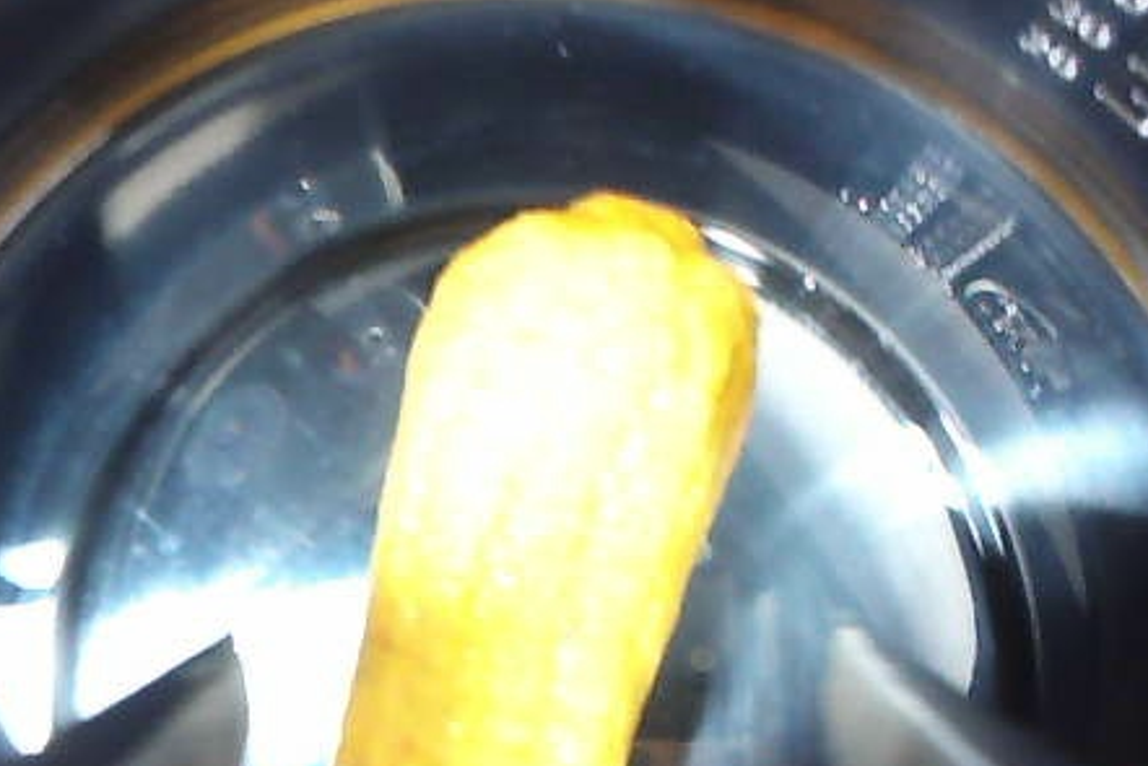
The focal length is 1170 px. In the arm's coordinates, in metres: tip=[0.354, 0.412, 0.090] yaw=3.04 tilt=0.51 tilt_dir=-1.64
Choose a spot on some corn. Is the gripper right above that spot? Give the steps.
Corn: at (554, 668)
Where the gripper would land: (544, 653)
Offset right in the picture: about 0.002 m
Offset up in the picture: about -0.001 m
Picture right, in the arm's axes = (cos(yaw), sin(yaw)) = (cos(3.04), sin(3.04)) = (-0.995, 0.101)
Picture up, in the arm's axes = (-sin(yaw), cos(yaw)) = (-0.101, -0.995)
Move = offset right * picture right + offset up * picture up = 0.002 * (-0.995, 0.101) + (-0.001) * (-0.101, -0.995) = (-0.002, 0.001) m
New position = tip + move = (0.354, 0.412) + (-0.002, 0.001) = (0.352, 0.413) m
Distance to move = sqrt((-0.002)^2 + 0.001^2) = 0.002 m
Lined up (within 0.02 m)? 0.002 < 0.02, so yes
